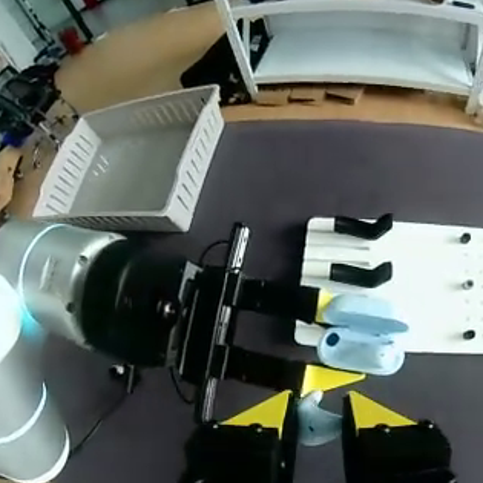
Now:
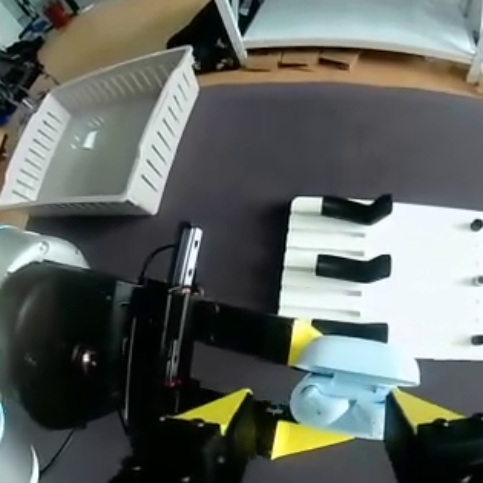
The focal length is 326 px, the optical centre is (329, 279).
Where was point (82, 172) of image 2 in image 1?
[116, 191]
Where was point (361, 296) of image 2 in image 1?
[367, 298]
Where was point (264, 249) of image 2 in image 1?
[285, 261]
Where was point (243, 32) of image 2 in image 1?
[254, 68]
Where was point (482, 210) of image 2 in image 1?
[470, 226]
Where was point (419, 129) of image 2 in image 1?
[415, 159]
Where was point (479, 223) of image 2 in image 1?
[467, 236]
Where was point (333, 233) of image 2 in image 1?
[343, 247]
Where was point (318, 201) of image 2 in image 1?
[330, 221]
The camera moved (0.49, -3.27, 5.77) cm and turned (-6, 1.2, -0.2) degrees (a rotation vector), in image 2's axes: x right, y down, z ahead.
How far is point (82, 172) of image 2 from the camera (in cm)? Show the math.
In image 1: (116, 191)
Lens distortion: too large to triangulate
Depth ~ 38.3 cm
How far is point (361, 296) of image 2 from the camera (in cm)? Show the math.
In image 1: (367, 298)
Lens distortion: small
With the camera's turn undone = (367, 298) rotated by (6, -1.2, 0.2) degrees = (360, 264)
Disparity in y = 264 - 296 = -32 px
Pixels from centre = 264 - 279 = -15 px
Depth = (focal length * move down - pixels from centre * move ahead) / disparity = (326 * (-3.27) - (-15) * 5.77) / (-32) = (-1066.02 - (-86.55)) / (-32) = -979.47 / (-32) = 30.6 cm
